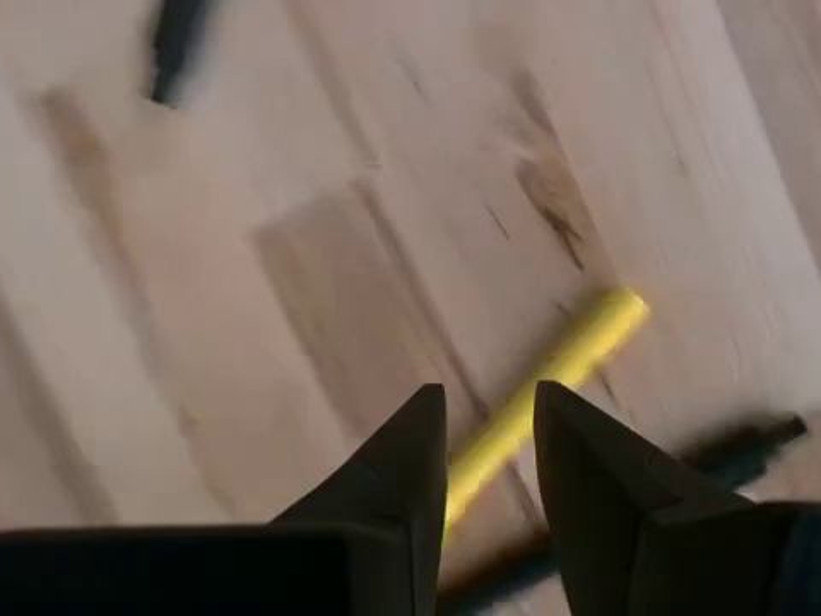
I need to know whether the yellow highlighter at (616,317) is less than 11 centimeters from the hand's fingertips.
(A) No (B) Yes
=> B
